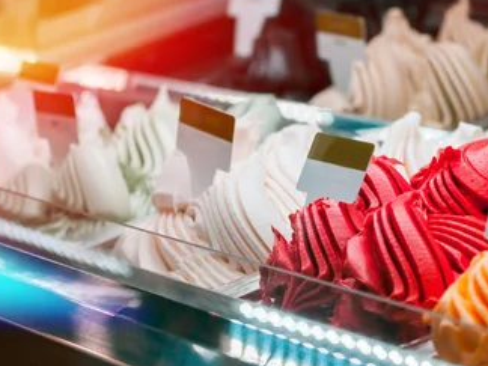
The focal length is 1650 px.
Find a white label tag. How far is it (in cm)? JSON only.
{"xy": [205, 142], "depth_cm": 142.5}
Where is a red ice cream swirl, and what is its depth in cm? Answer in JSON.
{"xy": [476, 172], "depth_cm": 131.7}
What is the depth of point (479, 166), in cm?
132.0
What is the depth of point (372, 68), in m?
1.825
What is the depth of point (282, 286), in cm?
118.6
